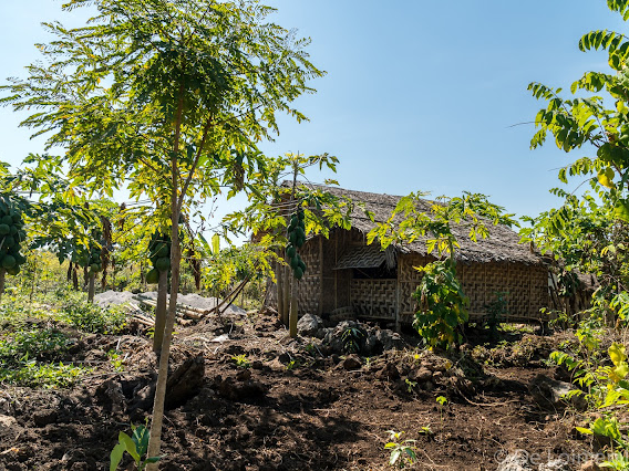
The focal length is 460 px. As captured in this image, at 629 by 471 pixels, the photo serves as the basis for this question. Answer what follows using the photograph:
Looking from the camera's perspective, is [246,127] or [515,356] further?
[515,356]

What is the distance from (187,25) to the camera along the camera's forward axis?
2.65 meters

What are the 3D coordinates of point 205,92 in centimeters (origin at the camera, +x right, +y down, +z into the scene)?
(-62, -82, 262)

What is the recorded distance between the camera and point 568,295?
1105cm

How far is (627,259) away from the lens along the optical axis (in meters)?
6.33

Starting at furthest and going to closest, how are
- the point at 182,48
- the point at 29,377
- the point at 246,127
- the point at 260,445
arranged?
the point at 29,377 > the point at 260,445 > the point at 246,127 > the point at 182,48

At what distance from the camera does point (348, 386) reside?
5.77m

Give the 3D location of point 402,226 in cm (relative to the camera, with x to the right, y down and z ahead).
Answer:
(123, -13, 631)

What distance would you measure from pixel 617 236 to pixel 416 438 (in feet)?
14.7

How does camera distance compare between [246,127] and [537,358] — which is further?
[537,358]

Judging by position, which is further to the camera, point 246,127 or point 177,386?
point 177,386

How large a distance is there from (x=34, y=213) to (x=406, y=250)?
7.03m

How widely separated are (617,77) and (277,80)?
197 cm

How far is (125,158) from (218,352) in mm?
4754

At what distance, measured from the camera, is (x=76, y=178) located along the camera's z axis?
9.82 ft

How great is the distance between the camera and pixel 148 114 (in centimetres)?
297

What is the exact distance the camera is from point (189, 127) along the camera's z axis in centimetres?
321

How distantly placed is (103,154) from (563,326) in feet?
37.1

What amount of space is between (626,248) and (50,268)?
21494 millimetres

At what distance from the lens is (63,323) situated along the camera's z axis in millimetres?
8377

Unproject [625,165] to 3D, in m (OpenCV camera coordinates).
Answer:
(1.62, -0.37, 2.34)

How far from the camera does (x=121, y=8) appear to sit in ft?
8.39

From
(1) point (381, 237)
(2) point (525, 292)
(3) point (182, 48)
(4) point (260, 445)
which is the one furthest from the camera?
(2) point (525, 292)
